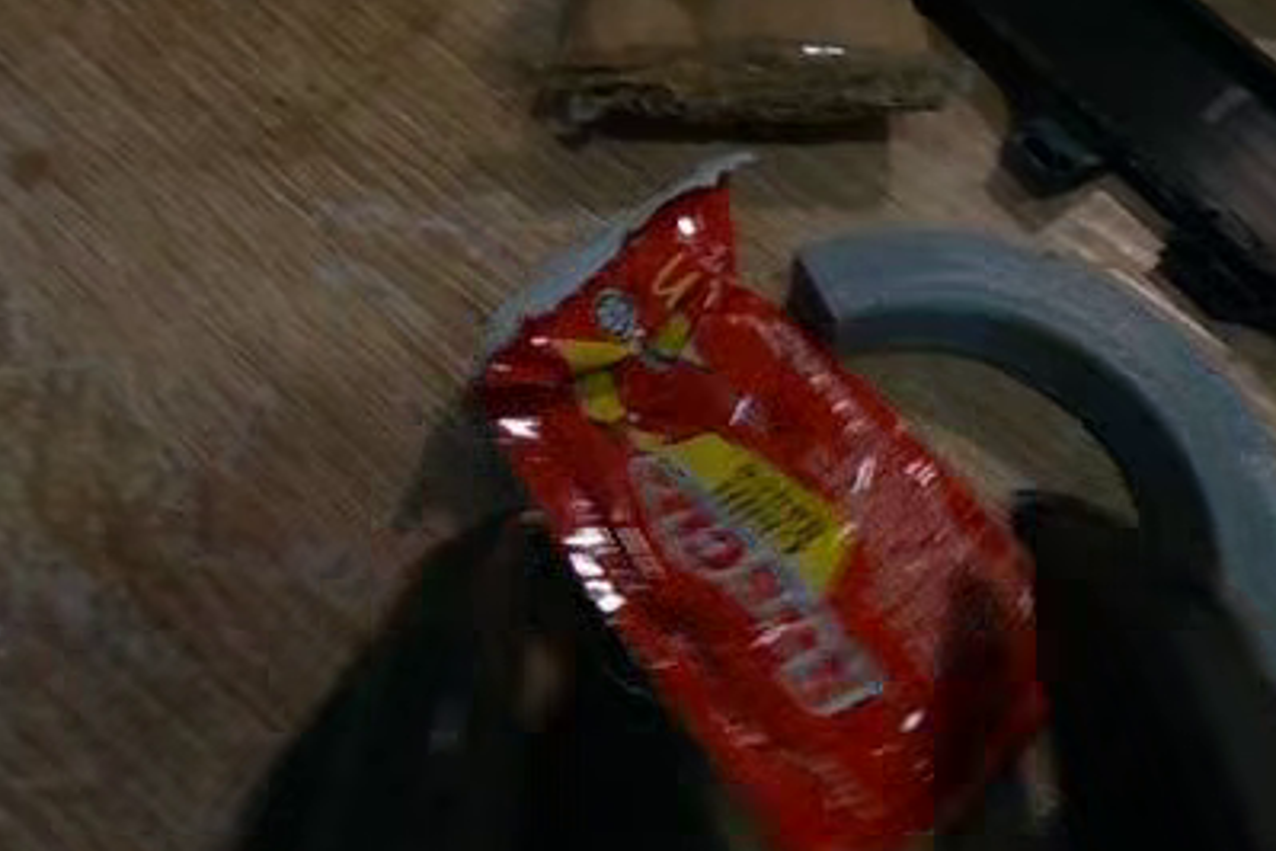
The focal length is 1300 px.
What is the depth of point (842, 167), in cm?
14.6
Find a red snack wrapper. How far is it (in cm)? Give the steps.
Position in the image: (817, 596)
Edge pixels: (576, 259), (967, 794)
Size in the image = √((967 − 576)² + (794 − 259)²) = 663 px
True size ≈ 5.6 cm
Depth = focal length × true size ÷ size in the image = 1300 × 5.6 ÷ 663 = 11.0 cm
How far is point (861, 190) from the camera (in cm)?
14.5
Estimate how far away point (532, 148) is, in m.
0.14
